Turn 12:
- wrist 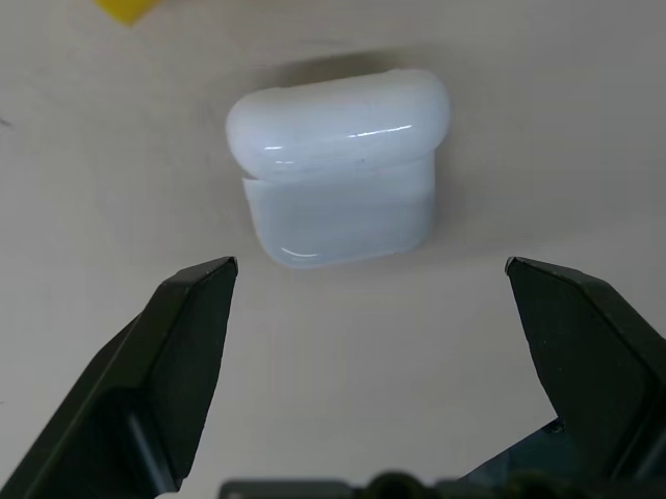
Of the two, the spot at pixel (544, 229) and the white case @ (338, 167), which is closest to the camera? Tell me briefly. The nearer one is the white case @ (338, 167).
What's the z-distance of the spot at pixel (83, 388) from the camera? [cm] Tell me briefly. It's about 6.1 cm away.
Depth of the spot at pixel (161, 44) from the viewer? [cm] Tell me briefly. It's about 9.3 cm away.
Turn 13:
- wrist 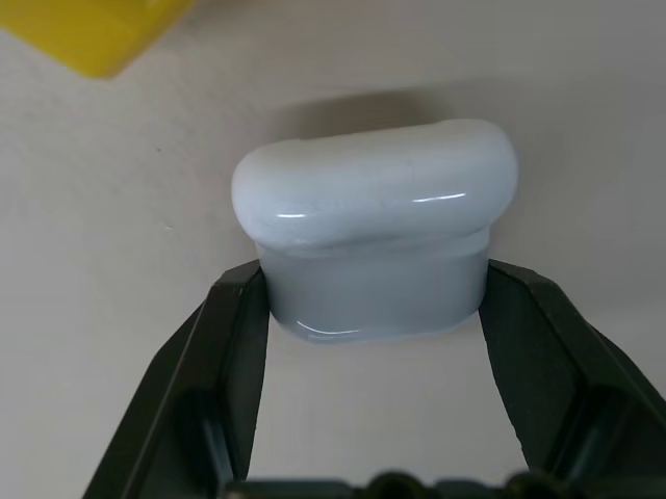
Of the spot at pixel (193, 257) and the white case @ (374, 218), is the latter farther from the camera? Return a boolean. false
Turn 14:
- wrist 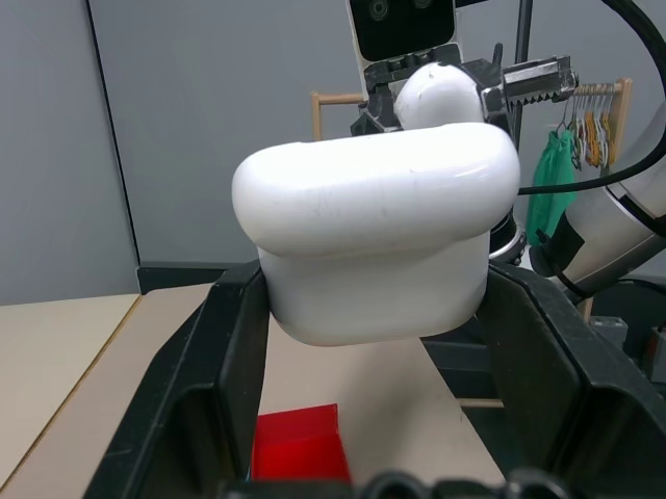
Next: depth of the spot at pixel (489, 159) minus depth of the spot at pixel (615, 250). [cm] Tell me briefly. Estimated -22.9 cm.
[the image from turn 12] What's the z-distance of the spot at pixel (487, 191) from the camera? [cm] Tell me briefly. About 11.9 cm from the camera.
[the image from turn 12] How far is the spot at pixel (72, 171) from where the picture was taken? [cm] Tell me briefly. Roughly 10.3 cm.
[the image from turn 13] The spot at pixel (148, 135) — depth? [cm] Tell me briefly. About 8.9 cm.
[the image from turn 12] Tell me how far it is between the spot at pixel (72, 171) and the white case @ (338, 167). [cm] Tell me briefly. Close to 6.8 cm.
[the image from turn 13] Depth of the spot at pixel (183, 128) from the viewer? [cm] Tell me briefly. I'd estimate 8.9 cm.
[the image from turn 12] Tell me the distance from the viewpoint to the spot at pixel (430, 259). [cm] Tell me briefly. The depth is 12.4 cm.
